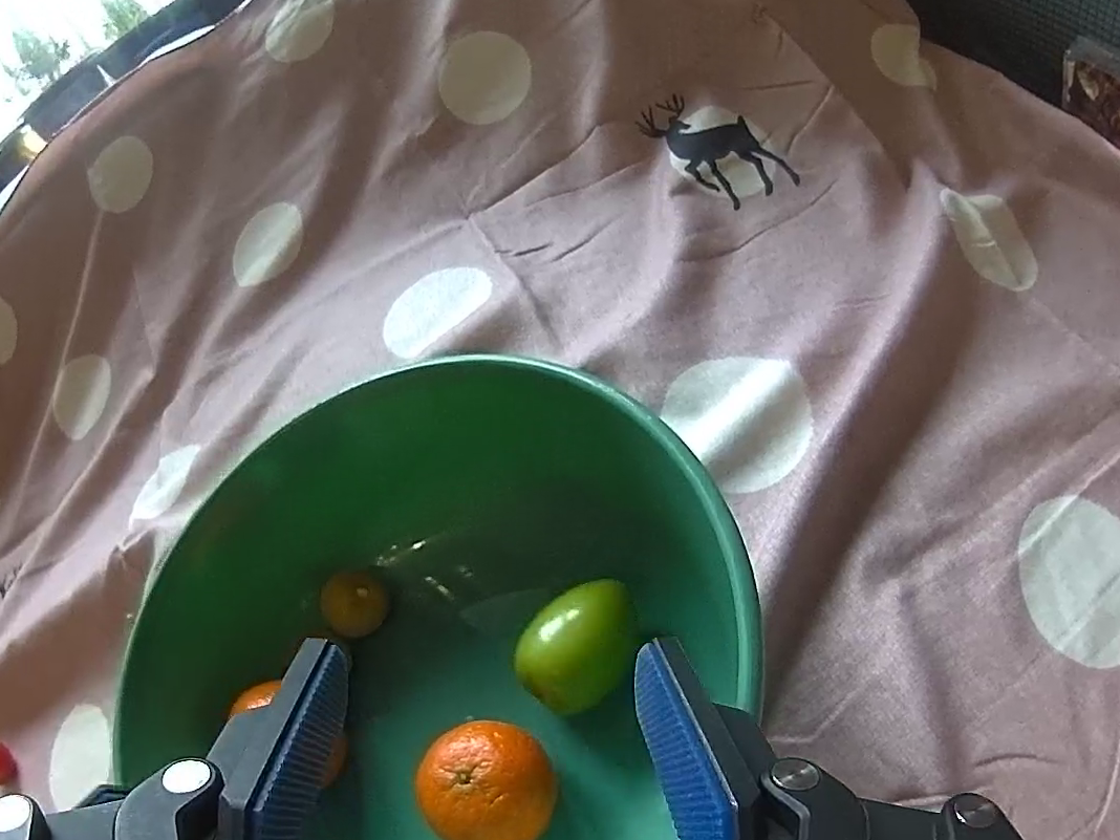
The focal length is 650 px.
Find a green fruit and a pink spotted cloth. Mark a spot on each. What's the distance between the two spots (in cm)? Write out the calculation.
Green fruit: at (578, 647), depth ≈ 19.4 cm
Pink spotted cloth: at (1003, 406), depth ≈ 20.9 cm
Difference in the image plane ≈ 20.5 cm
Depth difference = 20.9 - 19.4 = 1.5 cm
Distance = sqrt(difference in the image plane^2 + depth difference^2) = sqrt(20.5^2 + 1.5^2) = 20.6 cm
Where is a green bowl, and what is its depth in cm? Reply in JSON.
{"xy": [485, 481], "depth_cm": 23.6}
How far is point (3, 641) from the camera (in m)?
0.326
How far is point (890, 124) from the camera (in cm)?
30.4
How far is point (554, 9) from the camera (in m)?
0.348
